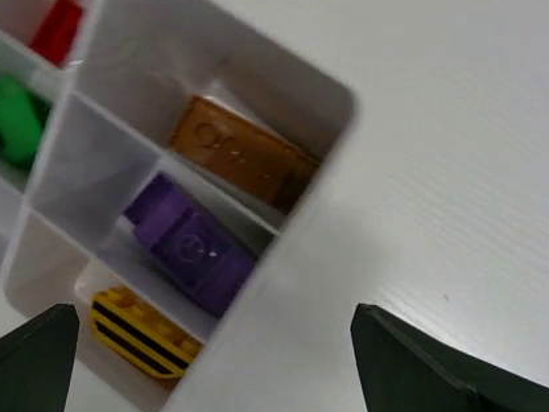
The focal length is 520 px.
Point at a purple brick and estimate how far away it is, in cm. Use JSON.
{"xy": [209, 263], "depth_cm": 24.3}
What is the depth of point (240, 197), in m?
0.267
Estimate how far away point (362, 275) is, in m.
0.277
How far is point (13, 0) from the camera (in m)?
0.265
